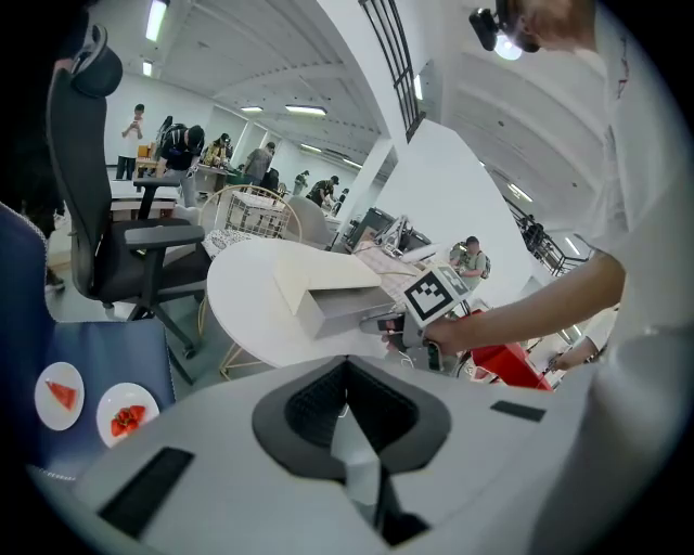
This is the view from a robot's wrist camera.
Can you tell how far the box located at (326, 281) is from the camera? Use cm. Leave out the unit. 31.8
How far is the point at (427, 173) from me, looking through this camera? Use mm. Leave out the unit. 3046
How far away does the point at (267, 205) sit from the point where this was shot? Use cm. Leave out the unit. 159.8
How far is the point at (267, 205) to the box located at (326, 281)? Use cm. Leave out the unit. 172.1
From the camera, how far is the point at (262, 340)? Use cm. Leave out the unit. 22.2
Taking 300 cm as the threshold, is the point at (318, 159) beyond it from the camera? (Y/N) Y
